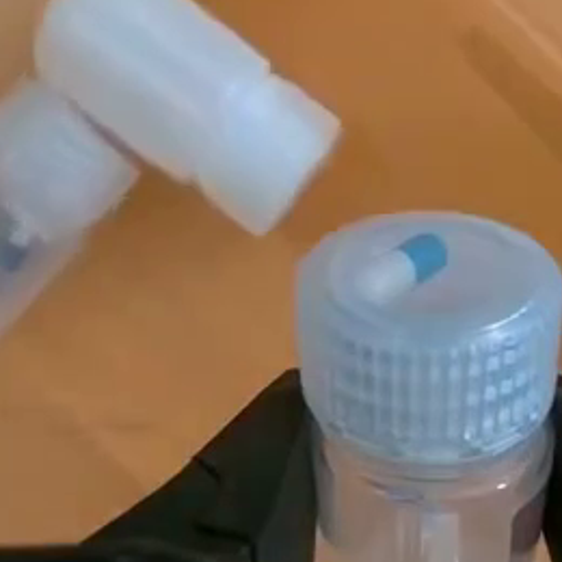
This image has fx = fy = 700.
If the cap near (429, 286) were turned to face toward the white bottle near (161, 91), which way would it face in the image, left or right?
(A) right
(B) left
(B)
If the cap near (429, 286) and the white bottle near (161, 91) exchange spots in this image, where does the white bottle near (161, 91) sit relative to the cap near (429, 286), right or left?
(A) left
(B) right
(B)
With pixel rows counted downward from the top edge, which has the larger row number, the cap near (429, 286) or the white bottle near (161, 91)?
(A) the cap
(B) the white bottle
(A)
